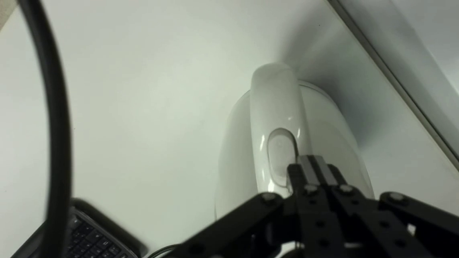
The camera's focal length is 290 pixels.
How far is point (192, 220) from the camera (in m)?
0.478
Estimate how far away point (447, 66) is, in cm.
22.3
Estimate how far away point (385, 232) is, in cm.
9.5
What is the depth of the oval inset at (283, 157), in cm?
16.6
